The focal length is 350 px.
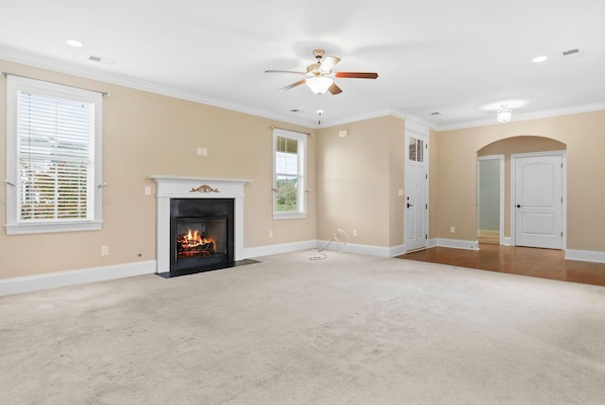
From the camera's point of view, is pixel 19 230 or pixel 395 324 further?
pixel 19 230

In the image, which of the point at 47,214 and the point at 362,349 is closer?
the point at 362,349

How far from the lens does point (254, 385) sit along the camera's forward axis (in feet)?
6.80

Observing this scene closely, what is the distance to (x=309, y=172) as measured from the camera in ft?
24.5

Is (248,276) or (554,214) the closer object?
(248,276)

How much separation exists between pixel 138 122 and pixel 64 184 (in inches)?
50.1

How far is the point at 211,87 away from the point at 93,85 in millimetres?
1534

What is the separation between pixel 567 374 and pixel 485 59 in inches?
132

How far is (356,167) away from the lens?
694cm

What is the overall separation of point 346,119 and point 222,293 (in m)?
4.45

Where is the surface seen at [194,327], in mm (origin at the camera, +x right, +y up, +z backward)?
(-921, -1067, -2984)

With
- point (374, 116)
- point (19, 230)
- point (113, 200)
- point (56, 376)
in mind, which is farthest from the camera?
point (374, 116)

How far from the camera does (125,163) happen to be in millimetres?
4809

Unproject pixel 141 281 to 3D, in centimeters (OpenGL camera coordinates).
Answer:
(-210, -103, -455)

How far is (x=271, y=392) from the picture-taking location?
2003 mm

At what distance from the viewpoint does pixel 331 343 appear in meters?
2.67

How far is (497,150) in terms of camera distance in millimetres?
8268

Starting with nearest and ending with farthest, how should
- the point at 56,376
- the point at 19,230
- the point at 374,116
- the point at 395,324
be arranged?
the point at 56,376 < the point at 395,324 < the point at 19,230 < the point at 374,116

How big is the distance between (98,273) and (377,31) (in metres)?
4.44

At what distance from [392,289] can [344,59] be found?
2.80 metres

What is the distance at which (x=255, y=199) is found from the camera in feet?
21.1

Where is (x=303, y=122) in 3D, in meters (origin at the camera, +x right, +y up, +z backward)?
(0.01, 1.68, -7.25)

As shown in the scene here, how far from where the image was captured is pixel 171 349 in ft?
8.37
